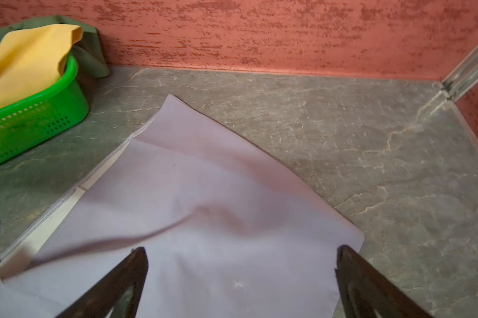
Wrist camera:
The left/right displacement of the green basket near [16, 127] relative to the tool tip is 36.8 cm to the left.
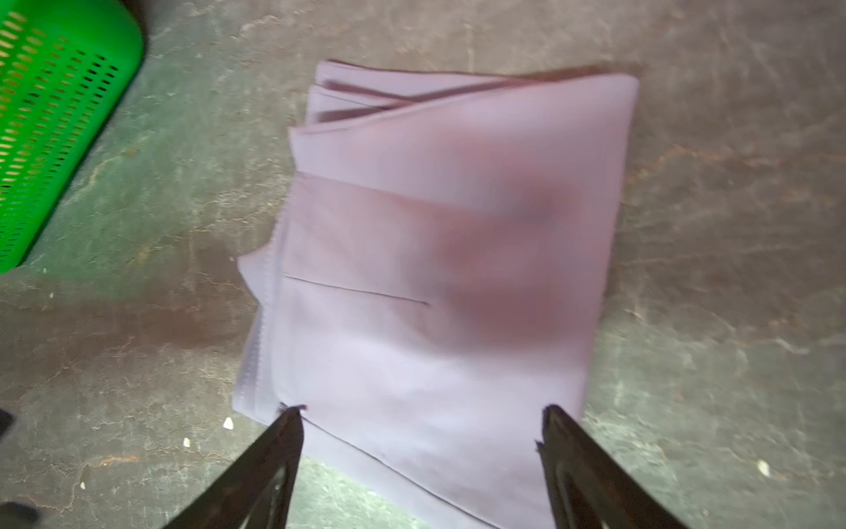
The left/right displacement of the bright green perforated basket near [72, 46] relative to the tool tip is 28.6 cm to the left.
